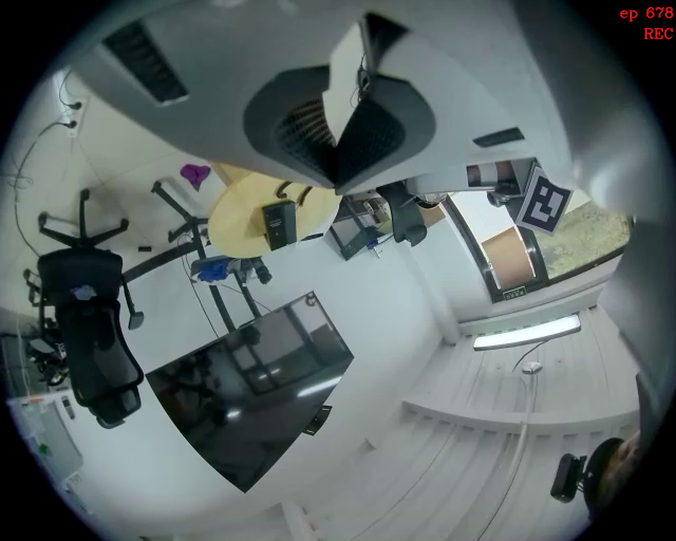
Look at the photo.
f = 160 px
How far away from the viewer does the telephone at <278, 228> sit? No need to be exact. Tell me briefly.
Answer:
541 millimetres from the camera.
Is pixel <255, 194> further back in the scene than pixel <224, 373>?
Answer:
No.
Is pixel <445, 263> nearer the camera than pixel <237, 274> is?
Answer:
No.
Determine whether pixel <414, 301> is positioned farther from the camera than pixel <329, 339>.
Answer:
Yes.
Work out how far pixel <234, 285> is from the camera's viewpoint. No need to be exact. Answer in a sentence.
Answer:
It's roughly 1229 millimetres from the lens.
